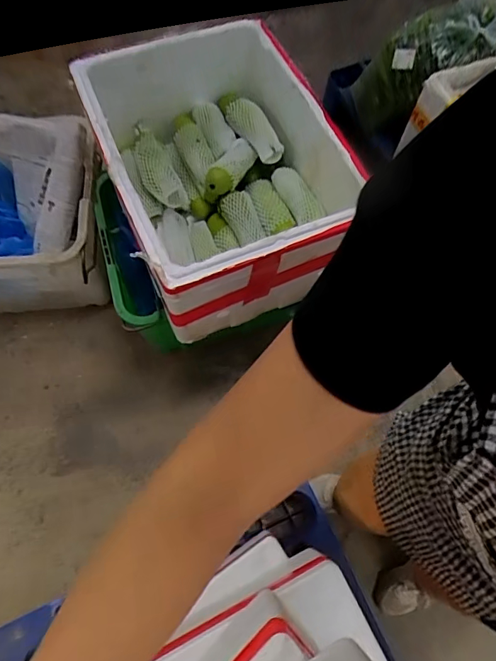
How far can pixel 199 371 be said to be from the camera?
138.3cm

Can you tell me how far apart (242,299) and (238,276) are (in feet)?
0.376

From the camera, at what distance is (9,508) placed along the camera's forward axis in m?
1.253

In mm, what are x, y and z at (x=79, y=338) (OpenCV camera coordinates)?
(-540, 25, 1429)

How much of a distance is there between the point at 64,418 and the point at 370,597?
0.987m

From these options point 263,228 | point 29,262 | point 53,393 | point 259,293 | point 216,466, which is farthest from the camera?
point 53,393

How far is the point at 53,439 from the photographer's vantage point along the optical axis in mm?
1306

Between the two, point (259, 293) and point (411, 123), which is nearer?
point (259, 293)

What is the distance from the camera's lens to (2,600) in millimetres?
1207

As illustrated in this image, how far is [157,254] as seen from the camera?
755mm

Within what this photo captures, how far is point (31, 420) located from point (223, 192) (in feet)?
3.032

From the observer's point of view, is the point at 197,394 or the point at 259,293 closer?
the point at 259,293

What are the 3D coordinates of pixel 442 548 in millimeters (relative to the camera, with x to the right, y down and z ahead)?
(260, 291, 595)

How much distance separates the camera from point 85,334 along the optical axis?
4.686ft

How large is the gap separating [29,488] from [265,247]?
100.8cm

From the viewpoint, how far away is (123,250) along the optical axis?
1.234 metres

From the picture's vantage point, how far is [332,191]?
991mm

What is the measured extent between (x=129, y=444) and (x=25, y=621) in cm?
46.8

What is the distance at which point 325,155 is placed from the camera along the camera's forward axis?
3.068 feet

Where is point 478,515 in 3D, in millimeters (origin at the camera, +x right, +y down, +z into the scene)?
(149, 120, 288)

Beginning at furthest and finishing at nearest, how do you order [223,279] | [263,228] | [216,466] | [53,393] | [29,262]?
[53,393] > [29,262] > [263,228] > [223,279] > [216,466]

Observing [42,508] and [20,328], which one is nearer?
[42,508]

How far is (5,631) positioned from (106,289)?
0.880m
